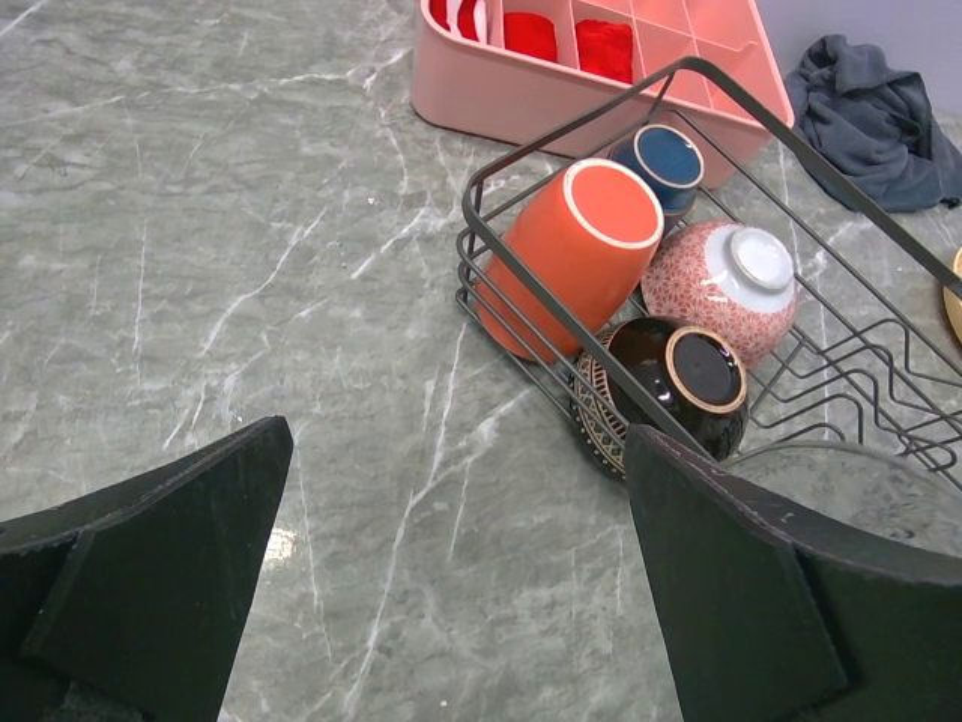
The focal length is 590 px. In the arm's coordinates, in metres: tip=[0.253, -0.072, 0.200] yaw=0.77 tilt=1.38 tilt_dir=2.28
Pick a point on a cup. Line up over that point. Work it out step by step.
Cup: pixel (659, 154)
Spot straight below the gripper: (355, 560)
Gap right in the image ≈ 0.144 m
Gap up in the image ≈ 0.233 m
Image right, in the arm's axes = (cos(yaw), sin(yaw)) = (cos(0.77), sin(0.77)) = (0.718, 0.696)
Image up, in the arm's axes = (-sin(yaw), cos(yaw)) = (-0.696, 0.718)
Move = gap right × image right + gap up × image up = 0.144 × (0.718, 0.696) + 0.233 × (-0.696, 0.718) = (-0.059, 0.268) m
Goal = tip + move = (0.253, -0.072) + (-0.059, 0.268) = (0.194, 0.196) m
Distance to move = √((-0.059)² + 0.268²) = 0.274 m
Lined up before moving (within 0.02 m)? 0.274 ≥ 0.02, so no
